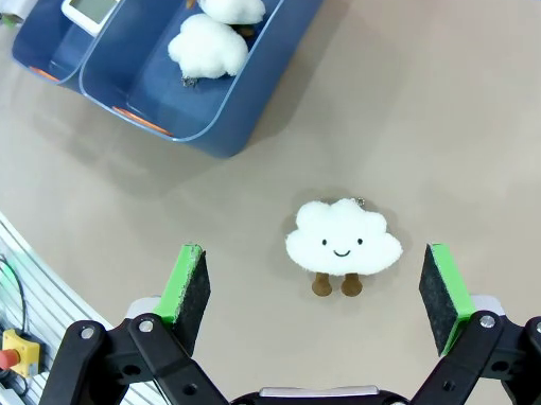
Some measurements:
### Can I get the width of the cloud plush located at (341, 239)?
Approx. 68 mm.

